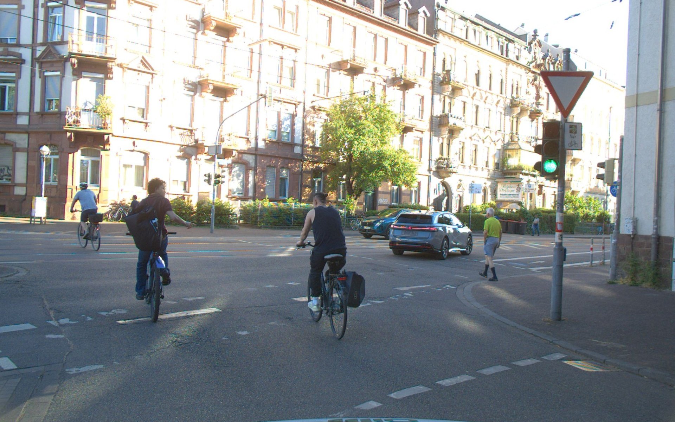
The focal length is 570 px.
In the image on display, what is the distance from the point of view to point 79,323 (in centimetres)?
719

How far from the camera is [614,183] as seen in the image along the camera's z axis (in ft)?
44.2

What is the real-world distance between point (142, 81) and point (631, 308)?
28.6 meters

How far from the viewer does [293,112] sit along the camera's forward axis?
39.5 metres

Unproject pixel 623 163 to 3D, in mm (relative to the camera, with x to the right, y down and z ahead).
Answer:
(6564, -982, 13267)

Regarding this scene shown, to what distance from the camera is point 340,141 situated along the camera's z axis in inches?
1489

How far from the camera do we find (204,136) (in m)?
34.7

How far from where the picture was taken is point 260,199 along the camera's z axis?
123 ft

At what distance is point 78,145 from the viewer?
98.9ft

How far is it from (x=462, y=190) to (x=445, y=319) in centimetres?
4668

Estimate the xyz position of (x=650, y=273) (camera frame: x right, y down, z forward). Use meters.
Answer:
(6.61, 1.35, 12.20)

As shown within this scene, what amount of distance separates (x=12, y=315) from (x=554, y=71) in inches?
334

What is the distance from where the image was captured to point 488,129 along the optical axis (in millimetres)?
56894

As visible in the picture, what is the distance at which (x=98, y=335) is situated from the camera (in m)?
6.61

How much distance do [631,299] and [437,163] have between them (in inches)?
1616

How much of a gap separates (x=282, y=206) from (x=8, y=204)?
15.0m

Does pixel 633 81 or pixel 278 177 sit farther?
pixel 278 177

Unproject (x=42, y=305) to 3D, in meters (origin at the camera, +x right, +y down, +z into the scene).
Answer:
(-4.20, 1.29, 7.92)

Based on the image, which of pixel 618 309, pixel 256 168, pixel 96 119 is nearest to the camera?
pixel 618 309

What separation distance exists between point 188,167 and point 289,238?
1131 cm

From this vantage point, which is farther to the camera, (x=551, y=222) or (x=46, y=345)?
(x=551, y=222)

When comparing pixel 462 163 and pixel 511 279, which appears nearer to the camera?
pixel 511 279

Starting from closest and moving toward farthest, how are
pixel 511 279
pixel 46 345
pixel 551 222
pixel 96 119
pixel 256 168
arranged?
pixel 46 345
pixel 511 279
pixel 96 119
pixel 256 168
pixel 551 222
